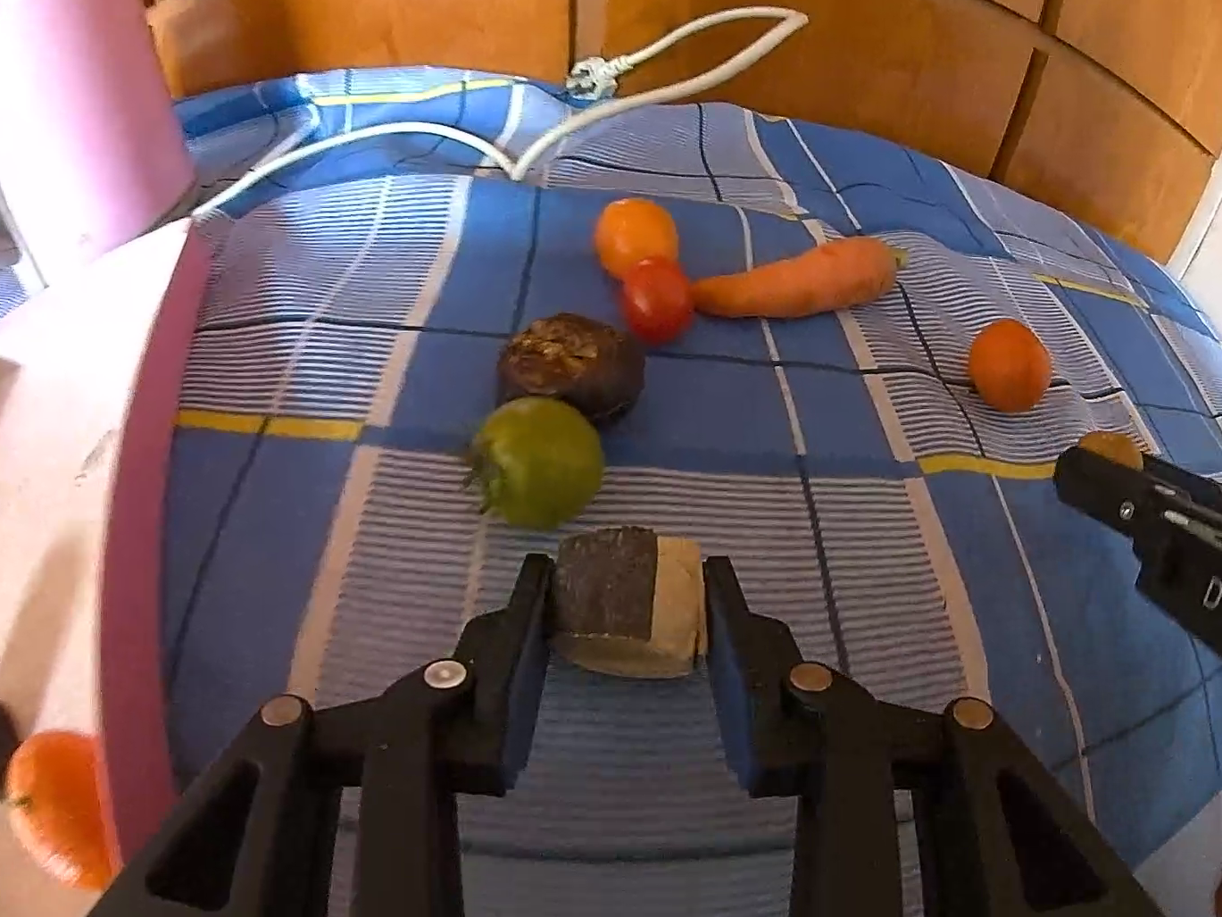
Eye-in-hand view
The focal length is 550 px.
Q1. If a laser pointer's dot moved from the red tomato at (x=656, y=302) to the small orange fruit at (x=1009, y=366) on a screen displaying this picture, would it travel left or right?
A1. right

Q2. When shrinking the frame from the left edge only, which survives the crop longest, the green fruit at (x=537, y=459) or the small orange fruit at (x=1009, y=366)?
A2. the small orange fruit

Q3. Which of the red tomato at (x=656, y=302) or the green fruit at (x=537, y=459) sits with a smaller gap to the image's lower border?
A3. the green fruit

